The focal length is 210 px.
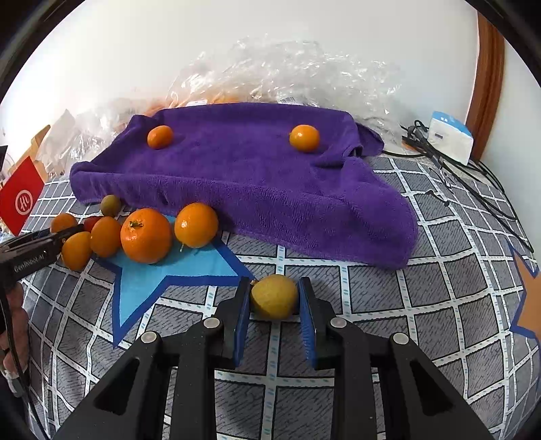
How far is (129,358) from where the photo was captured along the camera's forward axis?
4.7 cm

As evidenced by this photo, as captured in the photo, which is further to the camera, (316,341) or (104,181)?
(104,181)

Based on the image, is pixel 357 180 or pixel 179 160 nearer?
pixel 357 180

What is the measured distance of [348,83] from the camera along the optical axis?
0.28m

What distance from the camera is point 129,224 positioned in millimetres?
121

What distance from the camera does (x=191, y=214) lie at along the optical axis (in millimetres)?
134

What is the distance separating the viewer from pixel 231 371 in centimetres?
9.1

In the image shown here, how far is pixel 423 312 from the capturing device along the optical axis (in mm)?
103

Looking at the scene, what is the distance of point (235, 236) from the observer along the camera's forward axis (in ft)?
0.50

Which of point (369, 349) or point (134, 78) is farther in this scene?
point (134, 78)

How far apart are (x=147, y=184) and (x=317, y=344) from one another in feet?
0.56

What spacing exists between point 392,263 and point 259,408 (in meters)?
0.12

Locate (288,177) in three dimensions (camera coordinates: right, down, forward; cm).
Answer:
(1.4, -4.9, 18.9)

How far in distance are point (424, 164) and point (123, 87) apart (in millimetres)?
708

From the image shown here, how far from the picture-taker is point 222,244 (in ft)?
0.49

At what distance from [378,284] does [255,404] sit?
10.4 centimetres

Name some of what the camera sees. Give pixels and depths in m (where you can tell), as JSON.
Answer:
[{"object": "white box", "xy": [449, 135]}, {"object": "red box", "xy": [20, 200]}, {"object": "purple towel", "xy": [254, 176], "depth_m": 0.192}, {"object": "small yellow fruit", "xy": [274, 297], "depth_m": 0.098}]

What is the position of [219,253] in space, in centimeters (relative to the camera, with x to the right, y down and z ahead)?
(-3.9, 1.7, 14.4)
